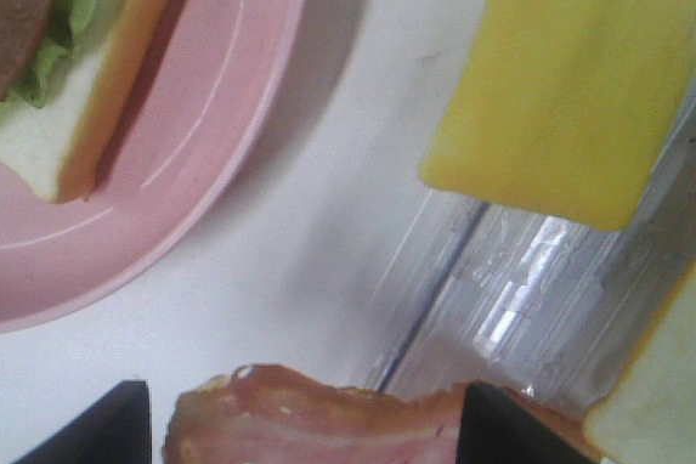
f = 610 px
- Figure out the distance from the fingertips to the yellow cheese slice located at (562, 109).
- I estimate 7.9 cm.
